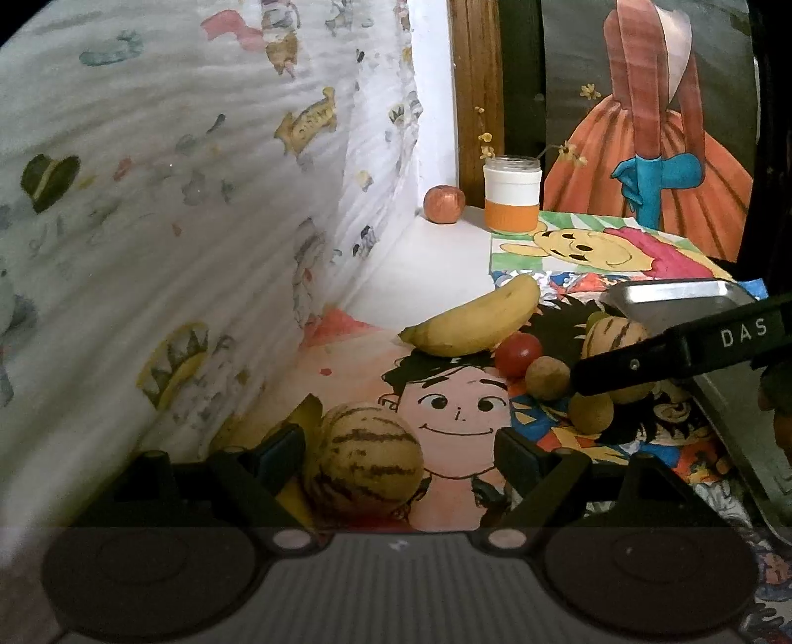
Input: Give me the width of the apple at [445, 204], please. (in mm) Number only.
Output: 63
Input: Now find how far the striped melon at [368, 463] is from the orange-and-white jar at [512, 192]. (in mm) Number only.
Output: 432
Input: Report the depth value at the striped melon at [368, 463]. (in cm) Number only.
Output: 12.9
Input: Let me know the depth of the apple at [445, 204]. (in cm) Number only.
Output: 50.2
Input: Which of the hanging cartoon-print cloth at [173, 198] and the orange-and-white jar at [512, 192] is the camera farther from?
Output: orange-and-white jar
